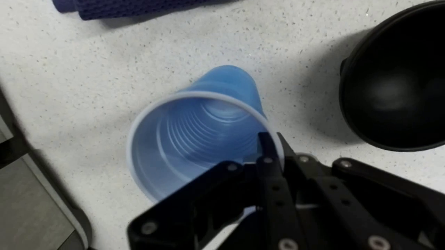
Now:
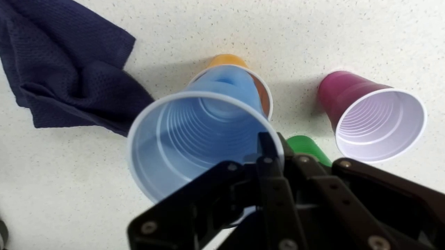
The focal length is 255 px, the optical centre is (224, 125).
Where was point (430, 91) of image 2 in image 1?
out of view
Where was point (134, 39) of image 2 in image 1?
out of view
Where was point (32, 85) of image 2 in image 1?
out of view
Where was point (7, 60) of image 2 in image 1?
out of view
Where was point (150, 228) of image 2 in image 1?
on the gripper
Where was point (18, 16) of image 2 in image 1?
out of view
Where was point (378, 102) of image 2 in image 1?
out of view
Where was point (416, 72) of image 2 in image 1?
out of view
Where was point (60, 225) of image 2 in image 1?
hidden
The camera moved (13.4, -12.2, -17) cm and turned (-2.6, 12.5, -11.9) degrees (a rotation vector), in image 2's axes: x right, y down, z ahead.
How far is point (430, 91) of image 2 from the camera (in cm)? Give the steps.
Match in image 1: out of view, so can't triangulate
Depth ≈ 37.6 cm
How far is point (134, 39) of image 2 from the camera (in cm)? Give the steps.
Match in image 1: out of view, so can't triangulate
Depth ≈ 34.5 cm
